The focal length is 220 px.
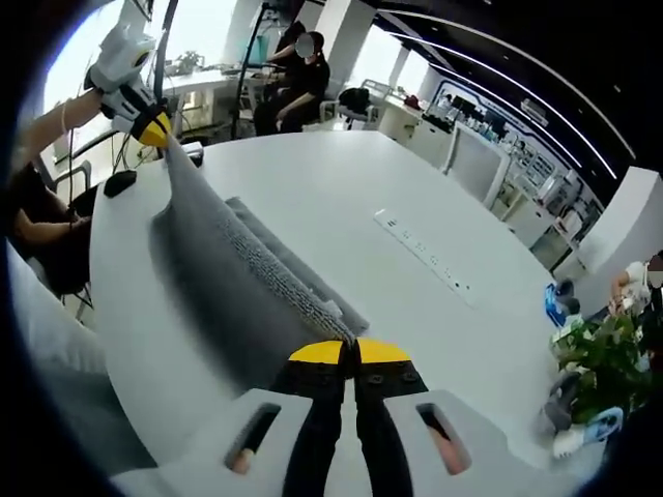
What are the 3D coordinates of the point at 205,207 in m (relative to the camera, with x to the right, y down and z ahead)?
(-0.126, -0.031, 0.171)

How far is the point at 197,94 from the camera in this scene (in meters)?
2.10

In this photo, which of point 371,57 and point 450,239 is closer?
point 450,239

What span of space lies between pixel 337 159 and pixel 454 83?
681.9 cm

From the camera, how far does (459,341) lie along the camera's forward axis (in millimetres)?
317

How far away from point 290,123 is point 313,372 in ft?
6.38

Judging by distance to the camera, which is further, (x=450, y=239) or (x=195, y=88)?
(x=195, y=88)

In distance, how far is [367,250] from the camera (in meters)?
0.40

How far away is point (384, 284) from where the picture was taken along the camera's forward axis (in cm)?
35.9

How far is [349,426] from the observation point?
19.0cm

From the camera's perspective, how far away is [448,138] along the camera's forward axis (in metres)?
2.10

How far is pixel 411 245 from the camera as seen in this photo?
45.2cm

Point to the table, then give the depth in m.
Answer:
[342, 197], 0.496 m

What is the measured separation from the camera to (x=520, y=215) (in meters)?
1.85

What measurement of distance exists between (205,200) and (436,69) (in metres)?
7.49

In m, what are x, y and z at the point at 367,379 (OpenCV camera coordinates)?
(0.009, 0.053, 0.073)

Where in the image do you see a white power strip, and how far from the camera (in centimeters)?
(425, 252), 45.2 centimeters

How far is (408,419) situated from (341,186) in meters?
0.52

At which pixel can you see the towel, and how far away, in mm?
(223,274), 172 mm

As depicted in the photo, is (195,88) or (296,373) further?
(195,88)
